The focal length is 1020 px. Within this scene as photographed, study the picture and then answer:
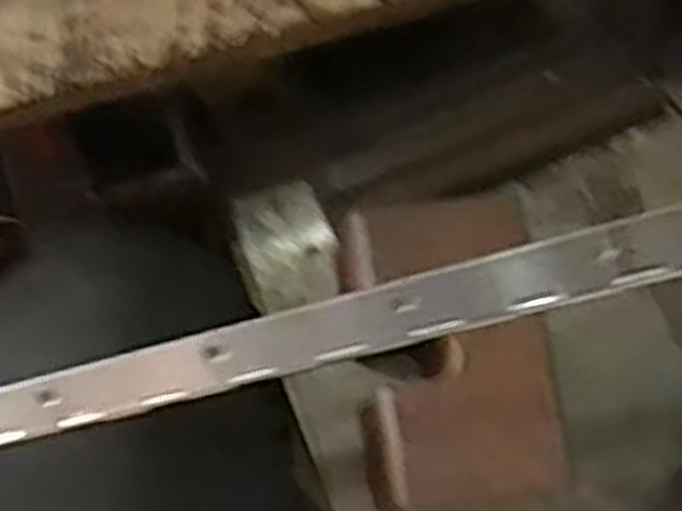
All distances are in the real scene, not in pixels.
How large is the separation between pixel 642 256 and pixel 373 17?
5.32 inches

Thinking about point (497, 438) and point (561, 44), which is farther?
point (561, 44)

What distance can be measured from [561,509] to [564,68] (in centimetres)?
18.3

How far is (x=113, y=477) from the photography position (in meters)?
0.304

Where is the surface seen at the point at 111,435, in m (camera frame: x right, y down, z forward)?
(-0.070, 0.055, 0.307)

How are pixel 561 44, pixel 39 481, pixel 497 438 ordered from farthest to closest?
pixel 561 44
pixel 497 438
pixel 39 481

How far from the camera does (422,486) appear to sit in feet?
1.144

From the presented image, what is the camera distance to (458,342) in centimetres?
36.2

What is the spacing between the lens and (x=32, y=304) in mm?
338

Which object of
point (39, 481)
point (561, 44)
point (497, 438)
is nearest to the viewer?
point (39, 481)

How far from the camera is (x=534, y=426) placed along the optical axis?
35.7 centimetres

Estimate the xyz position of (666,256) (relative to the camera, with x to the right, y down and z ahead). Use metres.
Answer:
(0.078, 0.001, 0.251)

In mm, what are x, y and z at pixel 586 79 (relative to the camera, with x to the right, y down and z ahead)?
(102, -73, 443)

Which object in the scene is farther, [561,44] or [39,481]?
[561,44]

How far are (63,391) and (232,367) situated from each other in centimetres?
4.8

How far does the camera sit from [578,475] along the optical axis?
40.9 centimetres

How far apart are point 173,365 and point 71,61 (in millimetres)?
116

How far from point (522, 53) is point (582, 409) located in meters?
0.152

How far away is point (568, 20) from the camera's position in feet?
1.504

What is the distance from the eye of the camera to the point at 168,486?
30.4 centimetres

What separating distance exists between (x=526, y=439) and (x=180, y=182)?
0.153 m

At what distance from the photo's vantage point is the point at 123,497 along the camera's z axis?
0.303 meters
